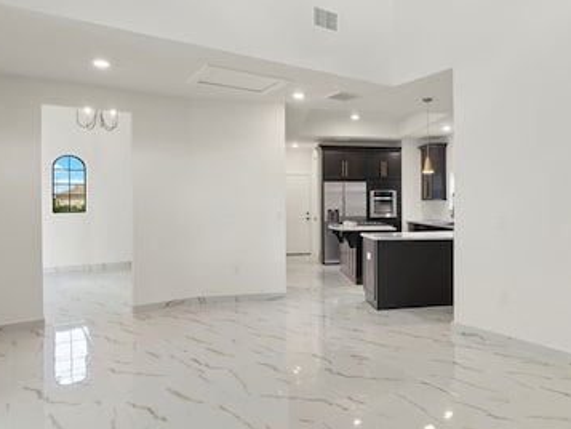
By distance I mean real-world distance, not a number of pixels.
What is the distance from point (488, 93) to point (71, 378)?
3975mm

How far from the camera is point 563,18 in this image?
10.7 feet

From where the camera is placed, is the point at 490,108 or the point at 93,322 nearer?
the point at 490,108

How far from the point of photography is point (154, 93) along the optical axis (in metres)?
5.77

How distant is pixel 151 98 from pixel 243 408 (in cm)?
407

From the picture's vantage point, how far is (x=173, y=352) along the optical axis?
407 centimetres

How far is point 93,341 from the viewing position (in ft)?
15.1

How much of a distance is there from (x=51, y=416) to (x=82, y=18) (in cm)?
258

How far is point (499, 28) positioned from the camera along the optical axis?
378cm

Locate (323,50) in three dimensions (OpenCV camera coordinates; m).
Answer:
(0.39, -1.58, 4.50)

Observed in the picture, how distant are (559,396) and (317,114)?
665 centimetres

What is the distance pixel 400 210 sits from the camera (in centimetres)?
952

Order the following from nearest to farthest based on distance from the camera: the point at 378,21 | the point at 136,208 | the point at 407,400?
the point at 407,400, the point at 378,21, the point at 136,208

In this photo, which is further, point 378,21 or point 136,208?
point 136,208

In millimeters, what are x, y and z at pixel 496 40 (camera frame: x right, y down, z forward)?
(1838, -1512, 3812)

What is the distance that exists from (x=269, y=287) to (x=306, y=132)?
12.1 ft

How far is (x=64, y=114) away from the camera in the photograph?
9.08 meters

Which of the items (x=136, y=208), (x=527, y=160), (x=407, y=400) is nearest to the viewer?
(x=407, y=400)

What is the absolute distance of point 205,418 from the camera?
2.77m

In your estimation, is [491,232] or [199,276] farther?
[199,276]

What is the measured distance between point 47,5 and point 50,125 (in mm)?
6168

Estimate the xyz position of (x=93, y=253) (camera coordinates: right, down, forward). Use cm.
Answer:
(-344, 71, 939)

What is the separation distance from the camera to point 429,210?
945 centimetres
